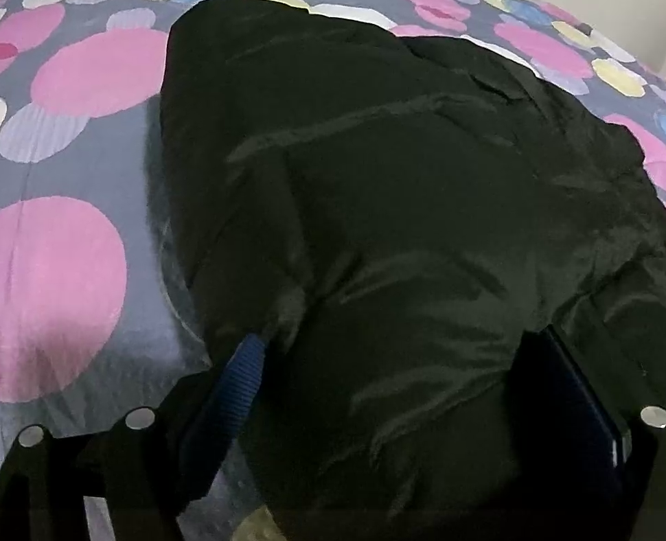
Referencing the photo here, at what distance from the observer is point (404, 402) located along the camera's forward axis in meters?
0.09

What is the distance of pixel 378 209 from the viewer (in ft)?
0.40

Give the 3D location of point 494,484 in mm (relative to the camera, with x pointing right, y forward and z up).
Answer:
(34, 83, -50)

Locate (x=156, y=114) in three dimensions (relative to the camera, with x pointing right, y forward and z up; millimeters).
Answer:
(-141, 295, 115)

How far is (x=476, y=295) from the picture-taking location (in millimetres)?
108

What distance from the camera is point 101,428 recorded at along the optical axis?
15.5cm

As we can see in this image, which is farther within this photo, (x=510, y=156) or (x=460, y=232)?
(x=510, y=156)

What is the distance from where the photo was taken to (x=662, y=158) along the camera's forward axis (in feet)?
1.27

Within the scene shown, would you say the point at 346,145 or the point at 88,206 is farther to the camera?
the point at 88,206

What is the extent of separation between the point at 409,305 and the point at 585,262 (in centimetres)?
6.5

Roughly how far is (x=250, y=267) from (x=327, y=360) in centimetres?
4.1

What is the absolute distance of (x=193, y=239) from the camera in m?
0.15

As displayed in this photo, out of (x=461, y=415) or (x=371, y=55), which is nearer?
(x=461, y=415)

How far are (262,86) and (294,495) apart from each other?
15.2 centimetres

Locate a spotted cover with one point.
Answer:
[23,294]

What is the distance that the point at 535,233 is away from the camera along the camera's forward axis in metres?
0.12

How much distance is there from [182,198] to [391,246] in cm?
9.3

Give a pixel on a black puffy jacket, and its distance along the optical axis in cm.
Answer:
(415,205), 12.3 cm

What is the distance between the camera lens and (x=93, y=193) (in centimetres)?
23.7
